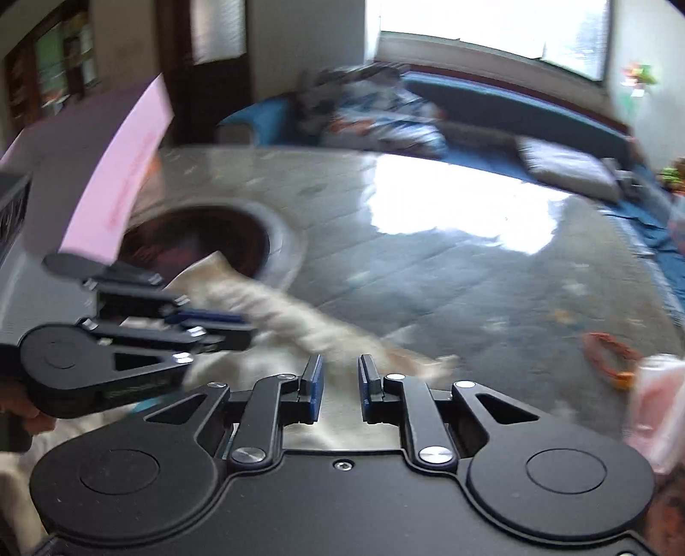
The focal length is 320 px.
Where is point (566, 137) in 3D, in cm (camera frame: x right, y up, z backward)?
(144.4, 94.0, -152.8)

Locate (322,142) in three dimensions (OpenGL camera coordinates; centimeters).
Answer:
(-9.9, 69.2, -146.2)

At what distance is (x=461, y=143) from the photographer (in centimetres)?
164.7

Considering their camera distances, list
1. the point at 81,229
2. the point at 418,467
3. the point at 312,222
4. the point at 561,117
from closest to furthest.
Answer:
the point at 418,467 < the point at 81,229 < the point at 312,222 < the point at 561,117

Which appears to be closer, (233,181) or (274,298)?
(274,298)

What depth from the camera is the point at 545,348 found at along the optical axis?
0.729ft

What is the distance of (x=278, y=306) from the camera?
25.0cm

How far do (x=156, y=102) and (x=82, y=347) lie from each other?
15.46 inches

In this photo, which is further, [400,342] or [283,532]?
[400,342]

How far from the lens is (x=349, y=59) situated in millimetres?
1682

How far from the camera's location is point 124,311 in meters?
0.145

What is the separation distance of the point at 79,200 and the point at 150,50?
8.862 ft

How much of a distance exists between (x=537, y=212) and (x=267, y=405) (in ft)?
1.520

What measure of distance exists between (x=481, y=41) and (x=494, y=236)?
2.705 meters

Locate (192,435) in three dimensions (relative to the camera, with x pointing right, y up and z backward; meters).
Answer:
(-0.032, -0.033, -0.058)

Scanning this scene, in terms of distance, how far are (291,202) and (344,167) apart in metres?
0.133

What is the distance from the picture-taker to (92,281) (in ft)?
0.443

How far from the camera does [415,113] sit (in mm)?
1549

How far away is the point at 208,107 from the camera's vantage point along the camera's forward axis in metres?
2.140

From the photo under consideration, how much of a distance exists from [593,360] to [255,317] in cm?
29.1

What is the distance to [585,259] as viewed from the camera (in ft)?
1.044

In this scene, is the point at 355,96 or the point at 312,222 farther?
the point at 355,96

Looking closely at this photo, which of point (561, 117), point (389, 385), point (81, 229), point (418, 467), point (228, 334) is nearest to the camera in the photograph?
point (418, 467)
